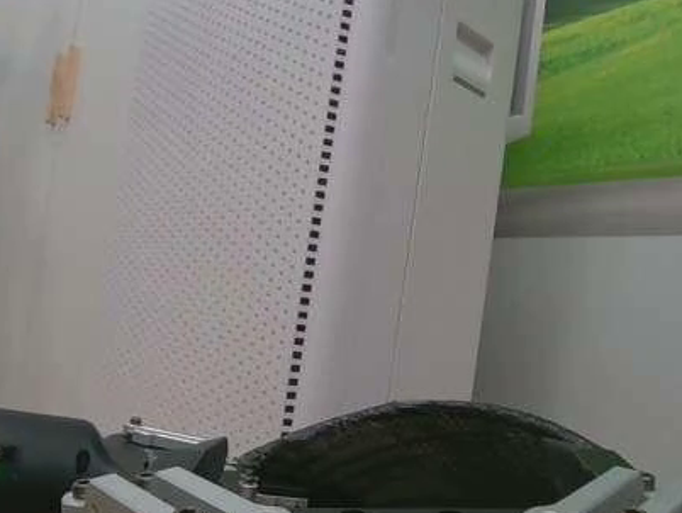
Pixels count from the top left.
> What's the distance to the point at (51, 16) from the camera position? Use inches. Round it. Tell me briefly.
65in, roughly.
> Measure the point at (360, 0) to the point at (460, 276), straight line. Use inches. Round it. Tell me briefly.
It comes to 13in.
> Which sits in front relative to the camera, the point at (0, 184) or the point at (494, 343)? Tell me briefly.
It's the point at (494, 343).
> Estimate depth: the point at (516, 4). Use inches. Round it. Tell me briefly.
About 35in from the camera.
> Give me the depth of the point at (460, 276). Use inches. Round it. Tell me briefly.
Looks like 32in.
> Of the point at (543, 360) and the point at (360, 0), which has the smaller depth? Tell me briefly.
the point at (360, 0)
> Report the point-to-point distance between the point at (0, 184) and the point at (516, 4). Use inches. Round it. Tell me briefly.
58in or so.
